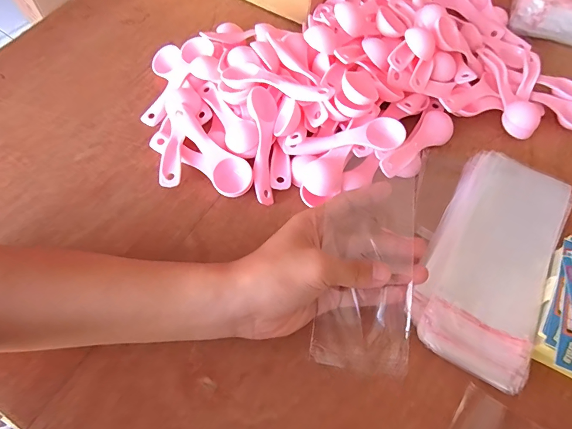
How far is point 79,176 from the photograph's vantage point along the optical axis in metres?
0.37

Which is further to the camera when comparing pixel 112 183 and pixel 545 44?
pixel 545 44

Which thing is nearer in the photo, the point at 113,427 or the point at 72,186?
the point at 113,427

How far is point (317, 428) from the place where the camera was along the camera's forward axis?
10.93 inches

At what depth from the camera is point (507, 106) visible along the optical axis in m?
0.41

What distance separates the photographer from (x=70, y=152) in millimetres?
380

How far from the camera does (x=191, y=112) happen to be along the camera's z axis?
382 mm

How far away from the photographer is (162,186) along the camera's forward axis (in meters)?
0.36

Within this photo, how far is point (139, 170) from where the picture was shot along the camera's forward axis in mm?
373

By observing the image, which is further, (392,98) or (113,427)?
(392,98)

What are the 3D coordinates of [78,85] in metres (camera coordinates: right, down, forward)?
(-0.237, -0.147, 0.425)

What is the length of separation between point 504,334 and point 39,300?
0.34 m

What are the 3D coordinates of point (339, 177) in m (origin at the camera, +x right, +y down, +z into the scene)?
(0.051, -0.036, 0.355)

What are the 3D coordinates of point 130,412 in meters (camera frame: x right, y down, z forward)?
(-0.116, 0.148, 0.279)

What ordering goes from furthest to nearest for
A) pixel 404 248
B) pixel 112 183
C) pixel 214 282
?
pixel 112 183
pixel 404 248
pixel 214 282

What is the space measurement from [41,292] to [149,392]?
0.359 feet

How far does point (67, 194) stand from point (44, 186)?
0.03 metres

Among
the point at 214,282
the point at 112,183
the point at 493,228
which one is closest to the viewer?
the point at 214,282

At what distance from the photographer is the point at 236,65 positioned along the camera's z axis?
1.261ft

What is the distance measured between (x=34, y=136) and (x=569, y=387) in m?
0.55

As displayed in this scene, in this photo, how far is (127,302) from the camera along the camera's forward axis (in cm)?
24.9

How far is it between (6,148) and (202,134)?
0.20 metres

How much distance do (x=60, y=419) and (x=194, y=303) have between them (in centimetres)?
14.2
